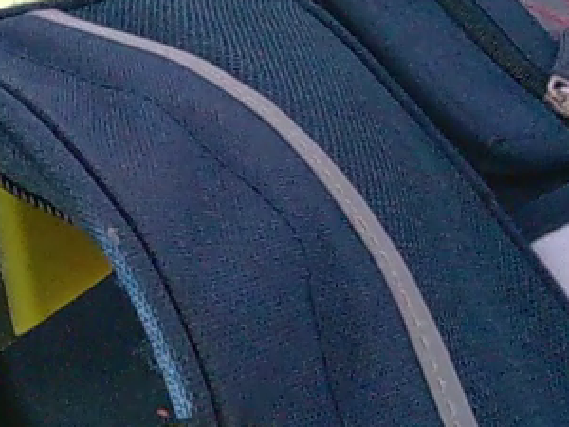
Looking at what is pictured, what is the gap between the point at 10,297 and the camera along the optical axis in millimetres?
122

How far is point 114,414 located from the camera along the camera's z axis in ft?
0.778

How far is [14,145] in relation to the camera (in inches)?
4.54

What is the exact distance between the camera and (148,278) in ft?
0.326
